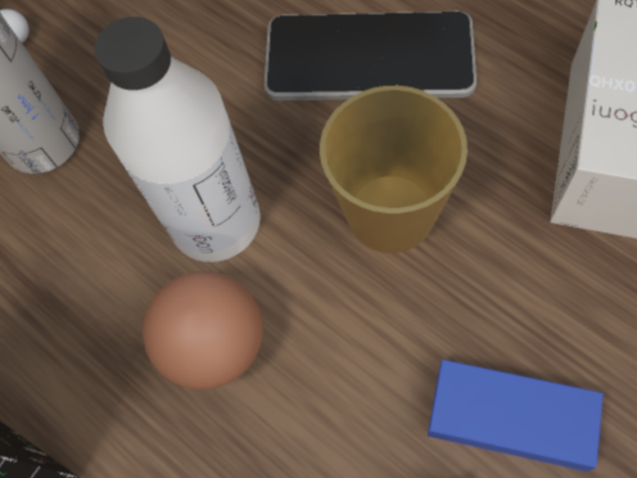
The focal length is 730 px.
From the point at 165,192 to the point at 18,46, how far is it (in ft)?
0.442

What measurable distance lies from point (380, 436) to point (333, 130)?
0.176 meters

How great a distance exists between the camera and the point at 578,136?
0.414 meters

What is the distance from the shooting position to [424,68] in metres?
0.506

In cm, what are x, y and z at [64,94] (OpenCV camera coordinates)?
(-18.2, -10.4, 53.0)

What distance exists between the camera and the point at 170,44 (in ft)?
1.776

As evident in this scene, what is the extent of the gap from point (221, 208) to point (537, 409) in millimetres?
207

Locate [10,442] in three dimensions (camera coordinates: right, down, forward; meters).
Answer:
(-0.161, 0.106, 0.385)

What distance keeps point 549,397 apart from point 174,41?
0.360 meters

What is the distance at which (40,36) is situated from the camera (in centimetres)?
55.3

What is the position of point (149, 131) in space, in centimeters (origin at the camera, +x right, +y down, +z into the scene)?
(-7.9, -5.0, 34.3)

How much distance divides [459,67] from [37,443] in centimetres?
36.2

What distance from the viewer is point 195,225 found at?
0.418m

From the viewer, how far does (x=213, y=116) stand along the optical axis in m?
0.359

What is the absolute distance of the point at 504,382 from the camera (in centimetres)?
40.2

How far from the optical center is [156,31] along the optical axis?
1.051 feet

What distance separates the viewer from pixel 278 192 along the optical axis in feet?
1.590
